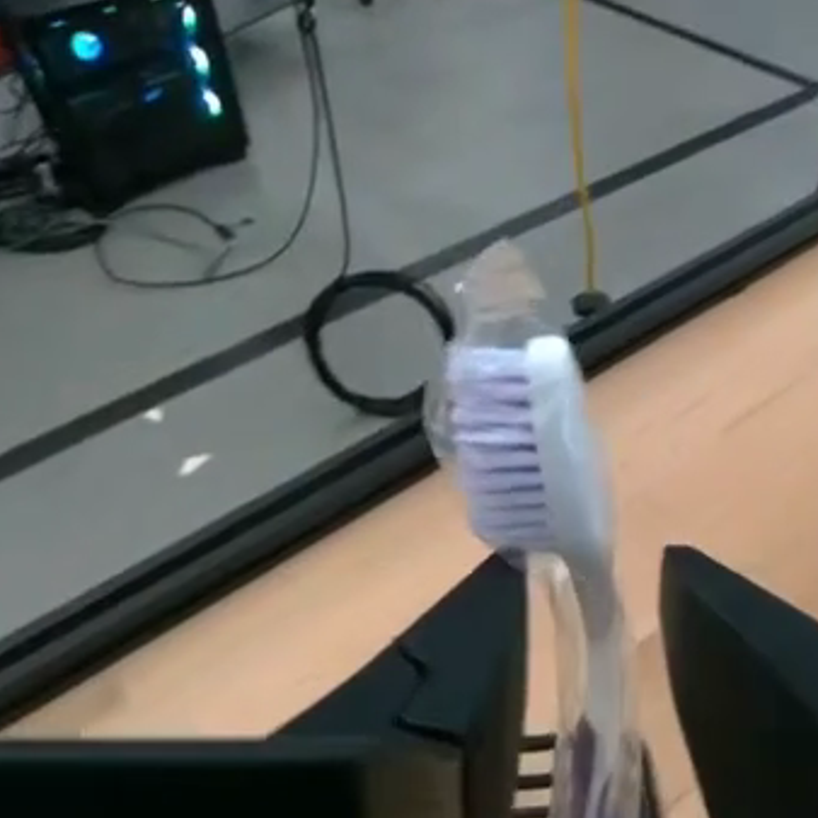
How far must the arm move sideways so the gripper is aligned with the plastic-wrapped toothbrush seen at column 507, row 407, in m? 0.011 m left
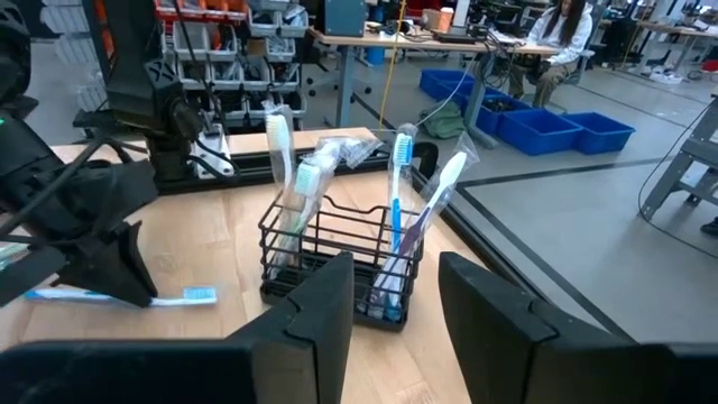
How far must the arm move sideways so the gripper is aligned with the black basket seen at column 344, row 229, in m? 0.032 m left
